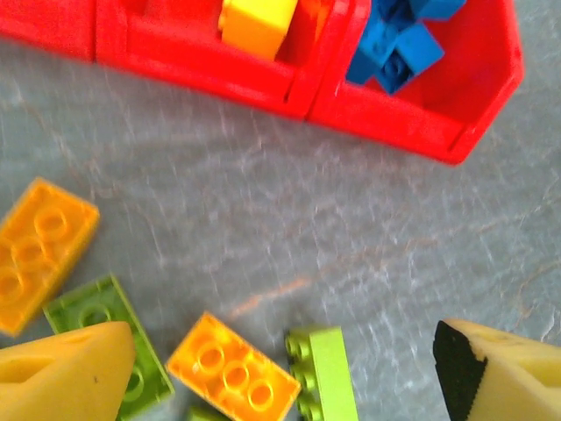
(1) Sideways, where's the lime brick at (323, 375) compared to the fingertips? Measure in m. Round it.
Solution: Right: 0.02 meters
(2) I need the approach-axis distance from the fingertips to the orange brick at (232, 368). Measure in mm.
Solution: 51 millimeters
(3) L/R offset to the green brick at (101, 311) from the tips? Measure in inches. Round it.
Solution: Left: 3 inches
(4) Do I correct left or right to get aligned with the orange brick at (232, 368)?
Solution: Left
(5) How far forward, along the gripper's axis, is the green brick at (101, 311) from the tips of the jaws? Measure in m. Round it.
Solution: 0.06 meters
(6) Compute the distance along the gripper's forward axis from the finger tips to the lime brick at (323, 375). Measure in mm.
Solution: 53 millimeters
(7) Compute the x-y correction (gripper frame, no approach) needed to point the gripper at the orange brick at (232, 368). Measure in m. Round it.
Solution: Left: 0.02 meters, then down: 0.07 meters
